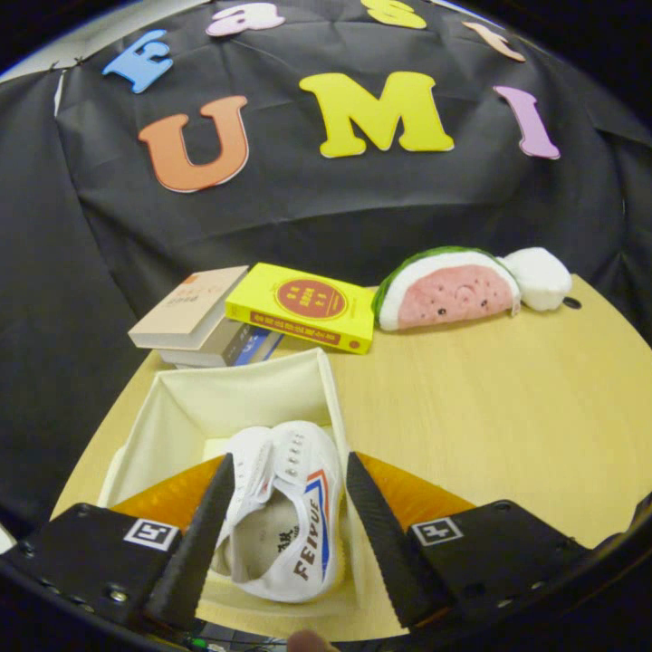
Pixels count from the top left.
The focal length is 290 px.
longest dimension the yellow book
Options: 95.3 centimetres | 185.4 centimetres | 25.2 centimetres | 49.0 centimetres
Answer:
25.2 centimetres
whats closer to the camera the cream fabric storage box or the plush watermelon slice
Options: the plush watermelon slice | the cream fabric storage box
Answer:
the cream fabric storage box
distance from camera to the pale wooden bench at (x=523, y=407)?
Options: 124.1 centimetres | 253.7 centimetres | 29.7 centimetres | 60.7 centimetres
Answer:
29.7 centimetres
